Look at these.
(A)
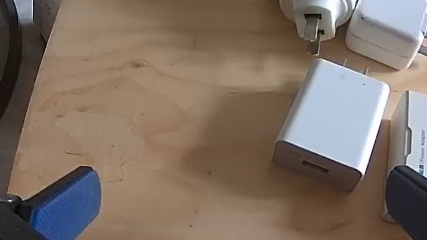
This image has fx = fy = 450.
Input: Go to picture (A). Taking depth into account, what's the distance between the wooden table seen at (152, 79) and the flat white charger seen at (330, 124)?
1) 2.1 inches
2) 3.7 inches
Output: 2
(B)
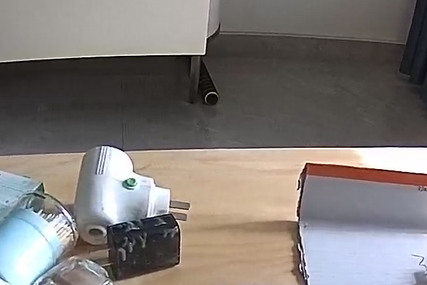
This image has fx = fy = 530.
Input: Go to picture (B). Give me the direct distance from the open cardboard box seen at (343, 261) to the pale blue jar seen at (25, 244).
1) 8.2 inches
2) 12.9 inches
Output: 1
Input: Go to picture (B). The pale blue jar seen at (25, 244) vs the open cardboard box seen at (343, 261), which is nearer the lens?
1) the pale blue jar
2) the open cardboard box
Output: 1
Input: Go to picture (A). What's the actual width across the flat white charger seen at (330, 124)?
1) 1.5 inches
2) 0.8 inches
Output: 1
